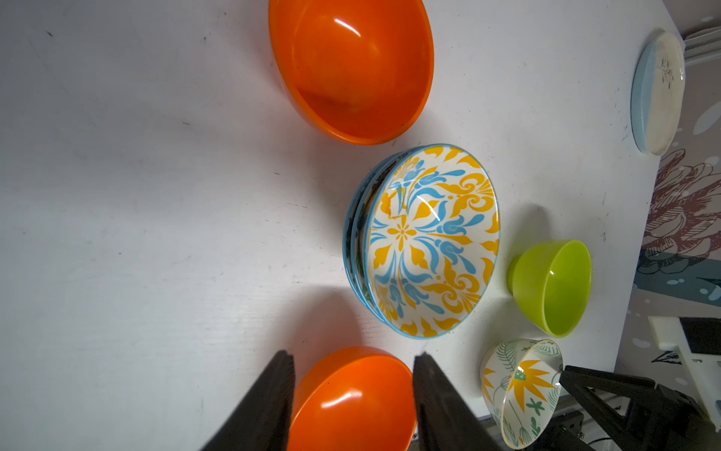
From the lens, the spot at pixel column 590, row 176 is about 16 in away.
A straight line from the spot at pixel column 281, row 217 to the spot at pixel column 207, row 226 would be 2 in long.
The image puts the spot at pixel column 229, row 386 at a depth of 8 in.
